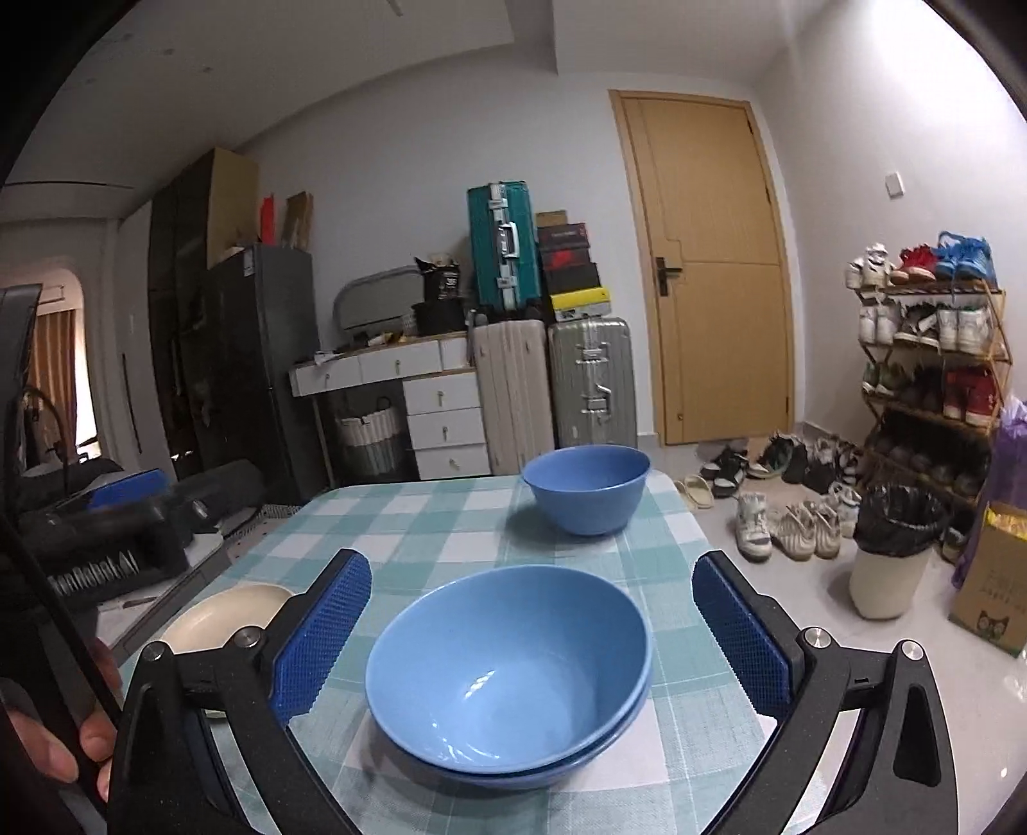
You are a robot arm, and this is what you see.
### How wide is the blue bowl located at (594, 500) from the gripper's point of view? No need to be exact. Write numbers in words.
Thirteen centimetres

### Which is at less depth: the cardboard box located at (543, 218) or the blue bowl located at (594, 500)?
The blue bowl

